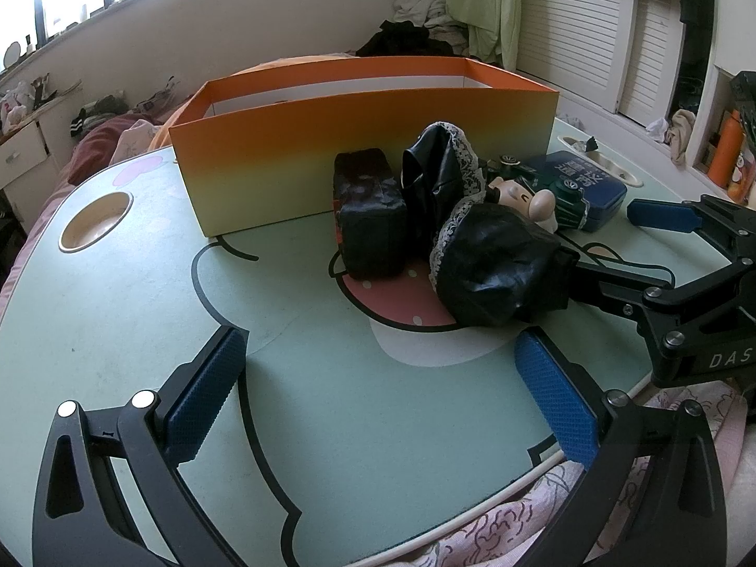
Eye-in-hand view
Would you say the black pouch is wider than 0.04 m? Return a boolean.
False
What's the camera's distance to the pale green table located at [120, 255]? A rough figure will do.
0.16 m
